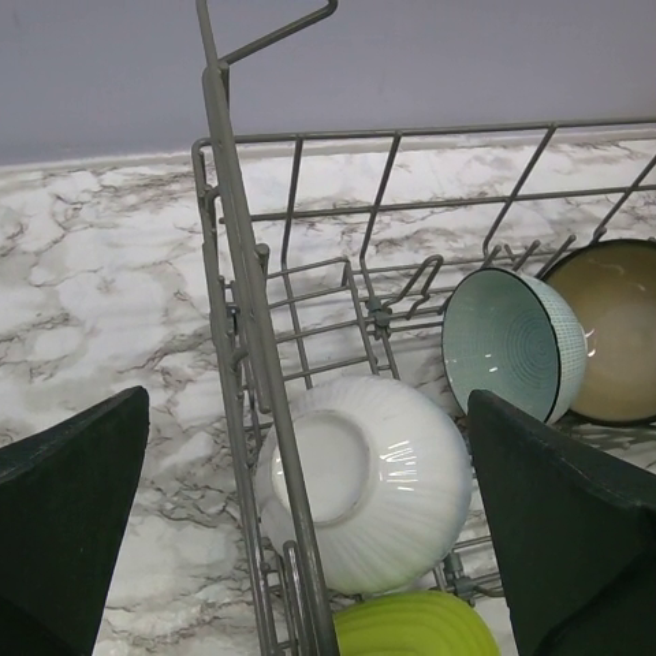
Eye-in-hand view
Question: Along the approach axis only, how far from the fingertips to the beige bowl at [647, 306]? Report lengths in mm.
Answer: Something like 172 mm.

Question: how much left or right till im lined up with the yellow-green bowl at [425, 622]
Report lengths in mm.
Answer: Approximately 51 mm to the right.

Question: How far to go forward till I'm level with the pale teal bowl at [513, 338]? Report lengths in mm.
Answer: Close to 134 mm.

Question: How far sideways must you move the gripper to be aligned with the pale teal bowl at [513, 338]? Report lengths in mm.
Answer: Should be 122 mm to the right.

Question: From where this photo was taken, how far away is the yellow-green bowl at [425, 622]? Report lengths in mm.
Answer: Maybe 246 mm.

